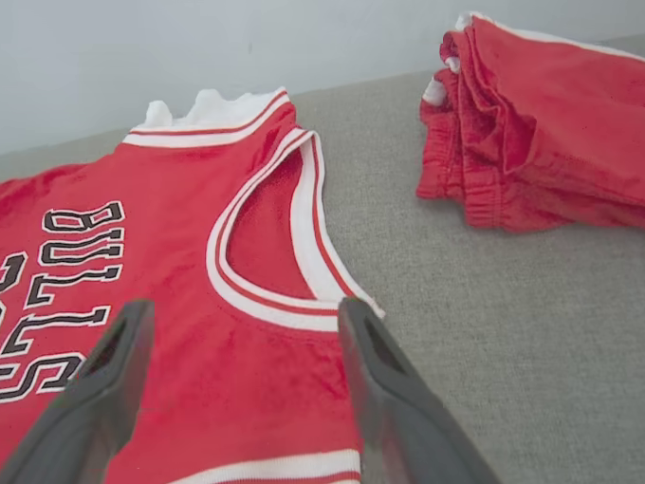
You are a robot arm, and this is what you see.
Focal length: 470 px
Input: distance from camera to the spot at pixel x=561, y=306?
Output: Around 225 mm
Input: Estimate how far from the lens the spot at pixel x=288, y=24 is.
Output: Around 524 mm
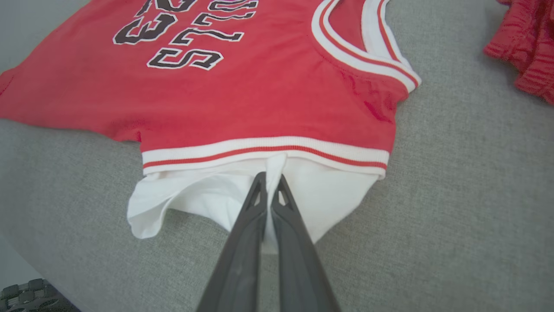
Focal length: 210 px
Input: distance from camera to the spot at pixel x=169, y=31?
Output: Around 202 mm
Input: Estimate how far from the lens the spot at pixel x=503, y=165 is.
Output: Around 120 mm
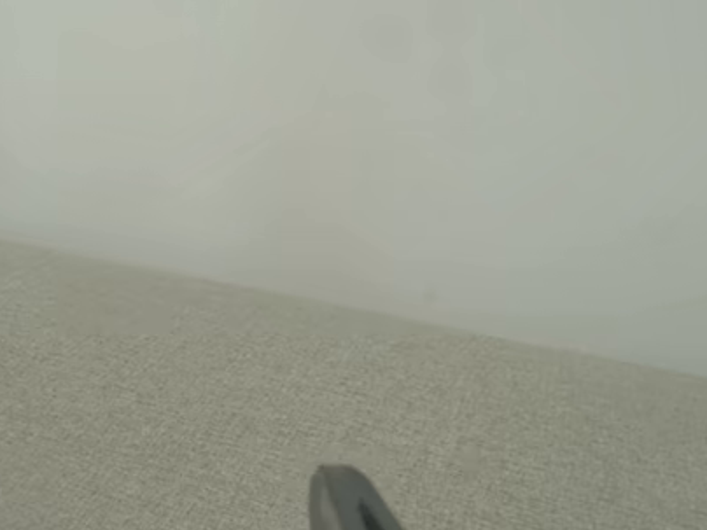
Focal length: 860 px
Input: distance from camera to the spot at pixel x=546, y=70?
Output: Around 483 mm
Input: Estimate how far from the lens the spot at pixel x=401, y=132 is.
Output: Around 517 mm
